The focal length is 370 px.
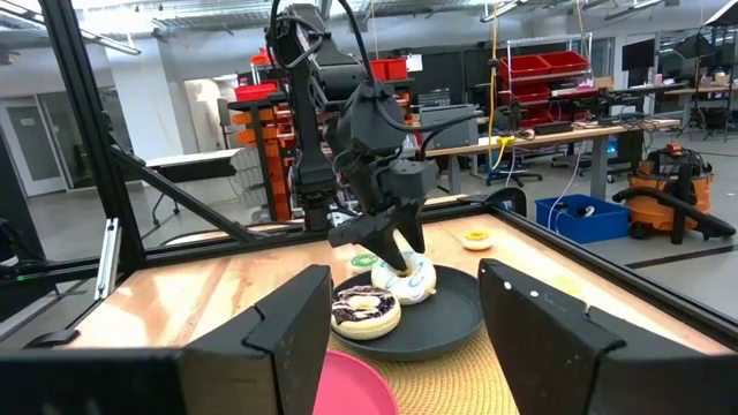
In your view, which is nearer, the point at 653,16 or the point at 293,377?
the point at 293,377

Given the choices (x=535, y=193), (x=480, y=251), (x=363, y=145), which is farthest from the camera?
(x=535, y=193)

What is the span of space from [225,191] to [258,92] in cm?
105.6

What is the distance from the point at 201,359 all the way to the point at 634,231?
10.136ft

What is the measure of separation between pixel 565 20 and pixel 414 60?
2.713m

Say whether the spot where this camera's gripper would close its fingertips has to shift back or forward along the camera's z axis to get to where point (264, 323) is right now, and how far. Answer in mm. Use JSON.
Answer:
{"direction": "back", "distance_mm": 43}

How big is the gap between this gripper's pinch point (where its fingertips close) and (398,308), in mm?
324

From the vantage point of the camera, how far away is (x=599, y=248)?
96.77 inches

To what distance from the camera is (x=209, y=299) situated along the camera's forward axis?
560 millimetres

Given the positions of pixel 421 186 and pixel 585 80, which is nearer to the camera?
pixel 421 186

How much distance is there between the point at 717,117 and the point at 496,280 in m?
6.130

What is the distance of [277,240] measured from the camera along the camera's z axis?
2.455ft

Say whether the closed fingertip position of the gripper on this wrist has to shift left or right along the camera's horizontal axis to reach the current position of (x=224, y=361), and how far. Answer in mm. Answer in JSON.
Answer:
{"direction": "left", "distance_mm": 28}

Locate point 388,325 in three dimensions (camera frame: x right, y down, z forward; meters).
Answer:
(0.017, 0.123, 0.398)

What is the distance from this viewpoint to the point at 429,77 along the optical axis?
12.083 ft

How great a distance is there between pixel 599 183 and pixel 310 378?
3.350 metres

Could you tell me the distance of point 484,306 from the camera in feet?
0.331

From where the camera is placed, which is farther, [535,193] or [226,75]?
[226,75]

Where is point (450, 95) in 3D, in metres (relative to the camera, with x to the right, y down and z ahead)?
(0.783, -1.148, 3.722)

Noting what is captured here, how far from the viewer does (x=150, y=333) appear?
0.485 m

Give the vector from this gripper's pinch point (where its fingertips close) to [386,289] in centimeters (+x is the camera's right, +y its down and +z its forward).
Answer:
(0.8, 7.9, 35.0)

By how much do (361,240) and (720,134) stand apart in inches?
234.19

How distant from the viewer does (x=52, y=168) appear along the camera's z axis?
4.244 m

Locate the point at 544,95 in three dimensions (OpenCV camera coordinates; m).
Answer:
(1.625, -1.082, 3.494)

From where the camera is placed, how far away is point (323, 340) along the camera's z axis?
0.090 meters

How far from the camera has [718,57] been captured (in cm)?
458.6

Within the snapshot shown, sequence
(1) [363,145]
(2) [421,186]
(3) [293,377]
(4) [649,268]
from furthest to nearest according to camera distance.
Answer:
(4) [649,268]
(2) [421,186]
(1) [363,145]
(3) [293,377]
